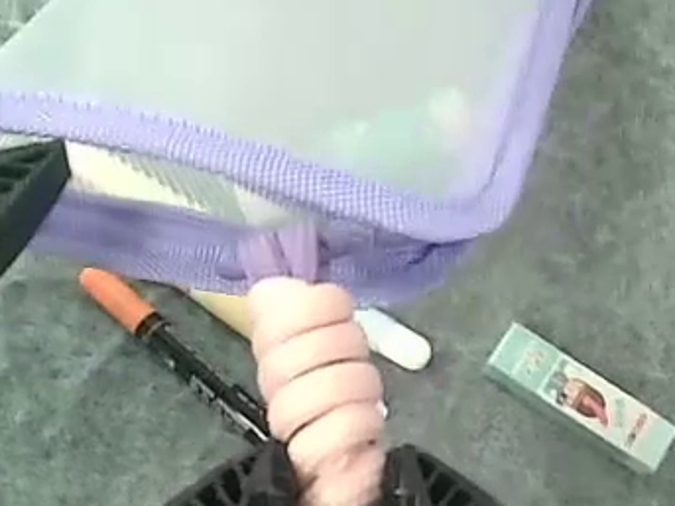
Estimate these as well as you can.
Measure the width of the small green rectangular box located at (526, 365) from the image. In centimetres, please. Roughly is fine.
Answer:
2 centimetres
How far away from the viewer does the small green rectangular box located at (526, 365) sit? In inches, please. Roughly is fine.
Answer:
11 inches
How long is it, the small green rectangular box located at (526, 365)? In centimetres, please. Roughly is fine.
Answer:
6 centimetres
